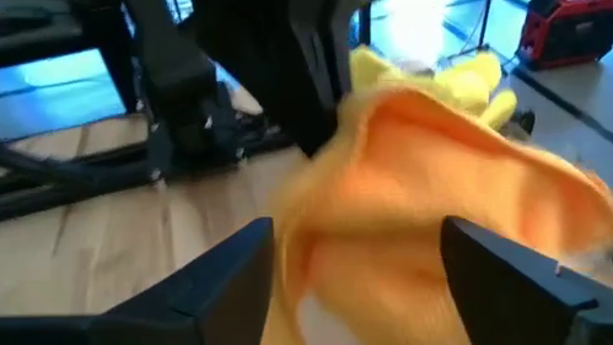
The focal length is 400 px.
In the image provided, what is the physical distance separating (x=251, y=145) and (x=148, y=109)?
0.455 feet

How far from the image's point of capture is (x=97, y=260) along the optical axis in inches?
17.50

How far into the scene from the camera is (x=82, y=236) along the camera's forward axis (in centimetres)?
47.5

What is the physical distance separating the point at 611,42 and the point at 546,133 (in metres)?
1.025

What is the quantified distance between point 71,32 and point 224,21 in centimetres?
82.9

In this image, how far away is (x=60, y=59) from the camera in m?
0.887

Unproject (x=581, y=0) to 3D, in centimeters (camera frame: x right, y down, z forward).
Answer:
(154.3, -96.5, 212.9)

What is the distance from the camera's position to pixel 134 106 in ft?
2.360

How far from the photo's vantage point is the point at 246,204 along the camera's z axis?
1.596 feet

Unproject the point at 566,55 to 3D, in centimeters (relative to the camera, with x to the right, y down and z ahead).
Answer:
(157.8, -70.7, 231.5)

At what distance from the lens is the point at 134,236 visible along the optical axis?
0.467 m

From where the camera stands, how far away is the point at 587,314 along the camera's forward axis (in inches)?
2.22

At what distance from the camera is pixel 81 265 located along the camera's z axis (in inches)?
17.42

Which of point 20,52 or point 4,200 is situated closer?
point 4,200

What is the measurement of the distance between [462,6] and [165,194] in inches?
128.65

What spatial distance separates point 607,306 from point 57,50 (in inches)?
38.94

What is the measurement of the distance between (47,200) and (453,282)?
0.550 meters

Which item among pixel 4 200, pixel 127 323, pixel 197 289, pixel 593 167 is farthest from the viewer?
pixel 593 167

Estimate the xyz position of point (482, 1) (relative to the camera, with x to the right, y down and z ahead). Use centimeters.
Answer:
(144.0, -139.9, 316.3)

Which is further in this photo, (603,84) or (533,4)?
(533,4)

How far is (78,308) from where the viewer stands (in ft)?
1.320

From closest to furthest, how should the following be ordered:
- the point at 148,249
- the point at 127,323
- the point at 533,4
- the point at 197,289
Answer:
the point at 127,323
the point at 197,289
the point at 148,249
the point at 533,4
